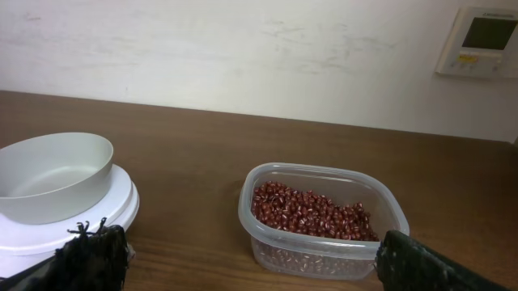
- How far off is the white bowl at (54,165) from the hand's fingertips? (Unit: cm)
- about 33.0 cm
